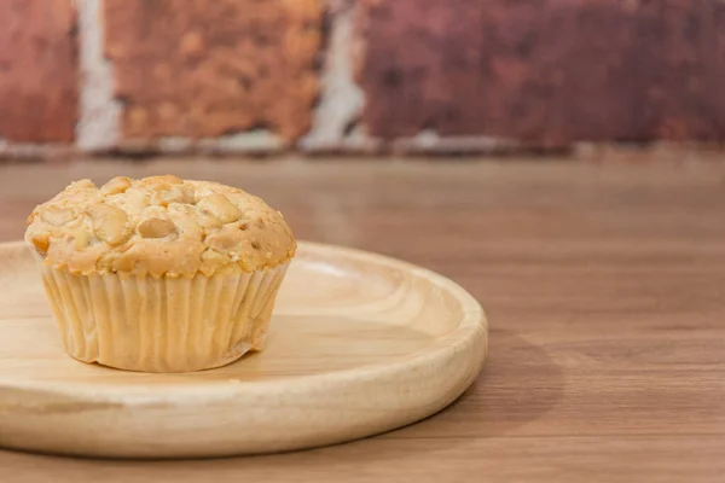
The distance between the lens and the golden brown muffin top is 37.5 centimeters.
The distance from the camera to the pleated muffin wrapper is 38.8 centimeters.
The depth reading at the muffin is 37.3 centimeters.
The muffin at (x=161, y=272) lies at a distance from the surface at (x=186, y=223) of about 1.6 centimeters.
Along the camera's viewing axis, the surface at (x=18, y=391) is 32.7 centimeters out.
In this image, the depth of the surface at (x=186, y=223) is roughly 38.0 centimeters.
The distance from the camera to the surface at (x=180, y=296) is 38.3 centimeters.
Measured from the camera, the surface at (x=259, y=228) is 39.1 centimeters away.
